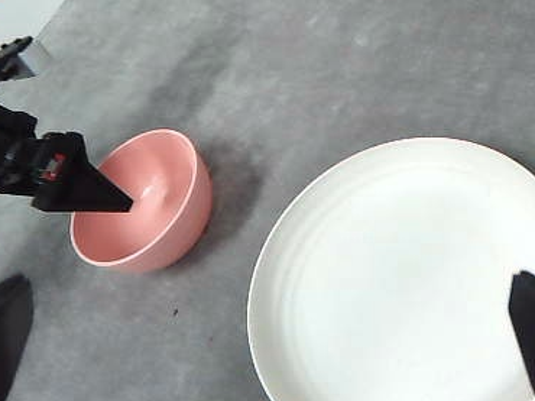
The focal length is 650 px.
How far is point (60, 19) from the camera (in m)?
0.888
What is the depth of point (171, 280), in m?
0.509
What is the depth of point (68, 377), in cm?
50.3
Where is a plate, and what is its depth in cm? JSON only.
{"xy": [382, 340], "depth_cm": 38.8}
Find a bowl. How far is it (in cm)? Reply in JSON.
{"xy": [158, 167], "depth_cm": 55.9}
